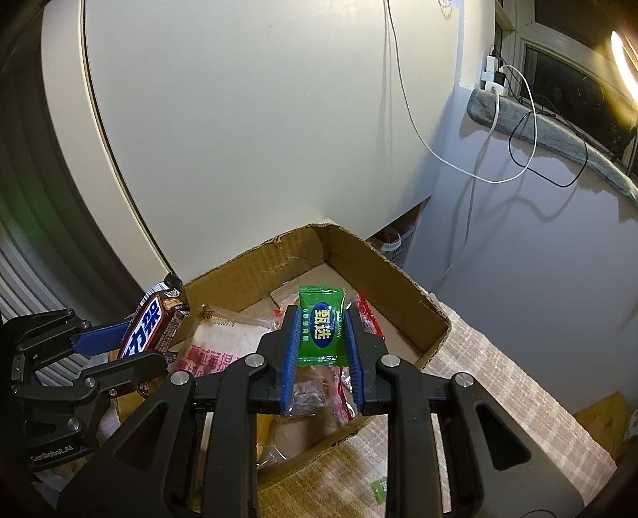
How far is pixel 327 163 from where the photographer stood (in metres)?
0.321

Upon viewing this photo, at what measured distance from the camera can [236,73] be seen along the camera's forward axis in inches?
6.78

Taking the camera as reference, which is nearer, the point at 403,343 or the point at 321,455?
the point at 321,455

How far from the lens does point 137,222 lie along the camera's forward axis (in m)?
0.185

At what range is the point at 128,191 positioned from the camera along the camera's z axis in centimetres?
16.7

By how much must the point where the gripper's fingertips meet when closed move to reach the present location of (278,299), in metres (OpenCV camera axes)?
(-0.046, 0.013, 0.123)

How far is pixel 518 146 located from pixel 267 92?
508 mm

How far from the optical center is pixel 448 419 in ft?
0.186

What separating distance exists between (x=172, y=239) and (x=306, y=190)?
7.21 inches

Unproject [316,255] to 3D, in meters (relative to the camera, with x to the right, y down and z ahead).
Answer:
(-0.005, 0.004, 0.276)

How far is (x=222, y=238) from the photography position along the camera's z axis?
27.3cm

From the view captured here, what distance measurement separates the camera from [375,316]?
0.780 feet

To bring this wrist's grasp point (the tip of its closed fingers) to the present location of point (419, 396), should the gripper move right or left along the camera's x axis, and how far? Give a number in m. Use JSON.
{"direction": "right", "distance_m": 0.028}

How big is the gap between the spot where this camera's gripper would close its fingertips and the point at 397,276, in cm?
10.0

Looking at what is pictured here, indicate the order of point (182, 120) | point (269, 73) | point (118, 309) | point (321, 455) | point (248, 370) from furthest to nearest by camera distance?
point (118, 309), point (269, 73), point (182, 120), point (321, 455), point (248, 370)

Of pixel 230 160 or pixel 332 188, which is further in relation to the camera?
pixel 332 188

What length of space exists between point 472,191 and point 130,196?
2.191ft

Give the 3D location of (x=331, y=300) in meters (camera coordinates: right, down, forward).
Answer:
(0.006, 0.025, 0.125)

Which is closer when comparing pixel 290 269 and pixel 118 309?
pixel 290 269

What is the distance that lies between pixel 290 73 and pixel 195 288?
0.235m

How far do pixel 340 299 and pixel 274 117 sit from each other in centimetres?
20.5

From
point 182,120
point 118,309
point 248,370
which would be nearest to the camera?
point 248,370

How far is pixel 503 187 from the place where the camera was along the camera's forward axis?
1.462 ft

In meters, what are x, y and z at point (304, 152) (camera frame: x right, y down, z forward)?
(-0.020, -0.122, 0.284)

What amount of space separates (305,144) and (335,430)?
30.0 centimetres

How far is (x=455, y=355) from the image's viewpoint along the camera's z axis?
7.93 inches

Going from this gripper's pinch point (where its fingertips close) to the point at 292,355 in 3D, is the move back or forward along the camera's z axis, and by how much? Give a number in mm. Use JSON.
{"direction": "back", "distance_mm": 45}
